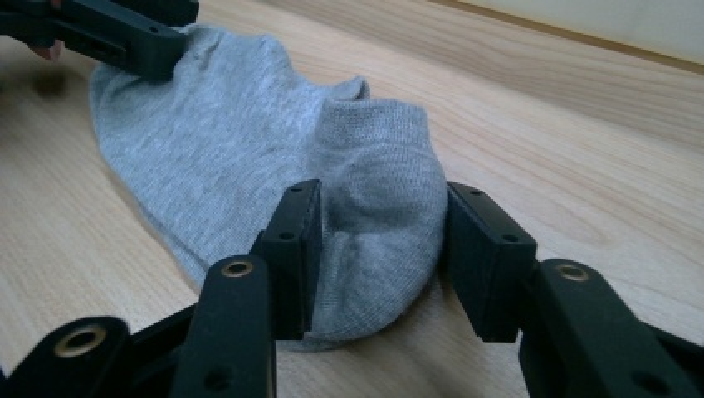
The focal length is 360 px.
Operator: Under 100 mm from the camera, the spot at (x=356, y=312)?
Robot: Yes
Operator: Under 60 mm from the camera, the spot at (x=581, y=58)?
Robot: No
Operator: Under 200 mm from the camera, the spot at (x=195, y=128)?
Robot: Yes
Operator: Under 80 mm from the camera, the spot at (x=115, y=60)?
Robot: No
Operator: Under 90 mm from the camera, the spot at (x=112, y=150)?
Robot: No
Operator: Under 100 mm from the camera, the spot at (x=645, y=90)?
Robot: No
